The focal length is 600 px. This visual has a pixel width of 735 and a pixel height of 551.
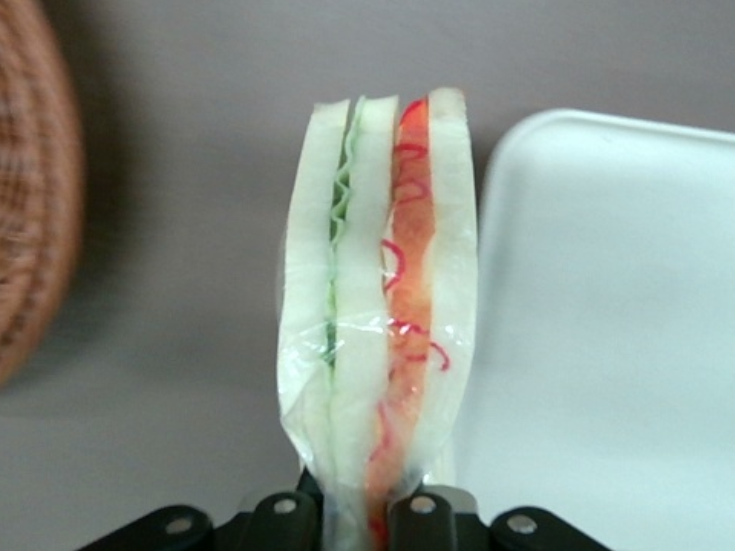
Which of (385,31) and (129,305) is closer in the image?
(385,31)

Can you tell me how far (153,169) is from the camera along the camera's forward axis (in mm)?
294

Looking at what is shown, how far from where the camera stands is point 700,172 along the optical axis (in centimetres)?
26.7

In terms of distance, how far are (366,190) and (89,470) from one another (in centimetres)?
28.9

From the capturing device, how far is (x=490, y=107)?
0.27 m

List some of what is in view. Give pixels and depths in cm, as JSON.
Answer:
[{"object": "wrapped sandwich", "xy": [374, 368], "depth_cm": 14.0}]

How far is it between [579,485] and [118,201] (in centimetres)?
29.1

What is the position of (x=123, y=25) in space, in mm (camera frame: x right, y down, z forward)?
(-109, -112, 273)

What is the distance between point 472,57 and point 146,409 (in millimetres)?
256

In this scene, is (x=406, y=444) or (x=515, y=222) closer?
(x=406, y=444)

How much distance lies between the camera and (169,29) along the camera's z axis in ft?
0.89

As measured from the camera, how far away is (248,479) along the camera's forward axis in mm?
354

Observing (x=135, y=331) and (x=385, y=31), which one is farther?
(x=135, y=331)

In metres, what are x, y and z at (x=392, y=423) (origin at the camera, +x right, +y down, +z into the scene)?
(0.006, 0.033, 0.134)

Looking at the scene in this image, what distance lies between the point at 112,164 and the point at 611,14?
242 mm

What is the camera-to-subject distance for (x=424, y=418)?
0.14 meters

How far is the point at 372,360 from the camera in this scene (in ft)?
0.46

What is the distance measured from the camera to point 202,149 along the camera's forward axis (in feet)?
0.95
